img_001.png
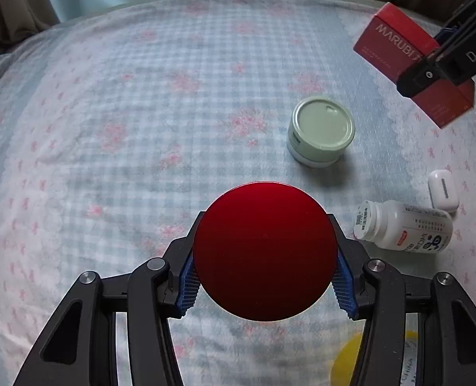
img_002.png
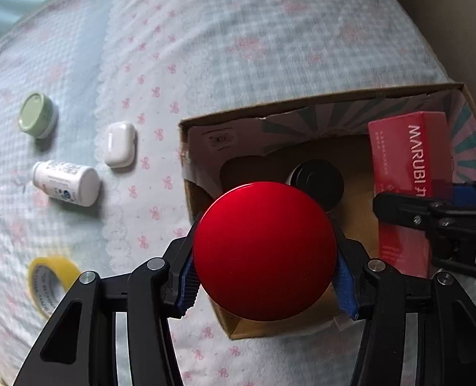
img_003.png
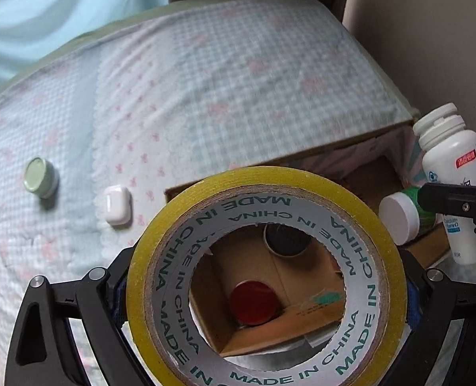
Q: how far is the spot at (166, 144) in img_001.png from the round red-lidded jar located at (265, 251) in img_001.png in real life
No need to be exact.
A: About 8 inches
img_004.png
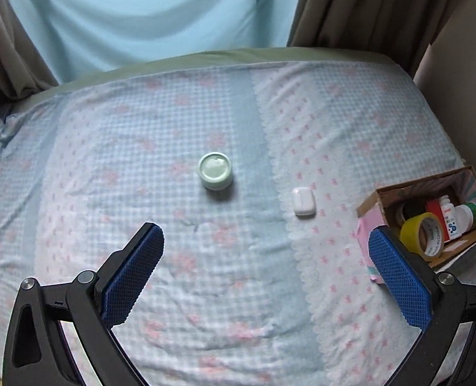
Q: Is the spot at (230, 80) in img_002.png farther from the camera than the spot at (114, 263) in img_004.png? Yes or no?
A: Yes
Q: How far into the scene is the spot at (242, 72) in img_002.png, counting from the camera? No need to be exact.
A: About 12 inches
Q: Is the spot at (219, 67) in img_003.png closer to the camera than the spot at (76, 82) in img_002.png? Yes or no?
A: No
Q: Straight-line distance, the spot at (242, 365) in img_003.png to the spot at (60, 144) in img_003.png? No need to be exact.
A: About 19 inches
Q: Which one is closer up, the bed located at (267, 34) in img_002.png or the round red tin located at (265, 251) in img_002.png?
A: The round red tin
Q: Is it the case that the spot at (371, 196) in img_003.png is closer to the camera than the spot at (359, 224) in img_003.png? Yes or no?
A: No
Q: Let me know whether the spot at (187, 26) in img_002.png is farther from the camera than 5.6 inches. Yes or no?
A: Yes
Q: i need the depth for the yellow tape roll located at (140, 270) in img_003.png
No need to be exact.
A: About 3 inches
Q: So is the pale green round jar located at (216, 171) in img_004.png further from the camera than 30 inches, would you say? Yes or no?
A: No
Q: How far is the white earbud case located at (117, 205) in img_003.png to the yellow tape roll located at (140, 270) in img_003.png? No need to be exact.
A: About 11 inches
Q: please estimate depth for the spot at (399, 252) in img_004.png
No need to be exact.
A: About 3 inches
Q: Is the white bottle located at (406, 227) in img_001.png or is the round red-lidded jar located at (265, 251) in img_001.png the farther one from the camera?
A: The white bottle
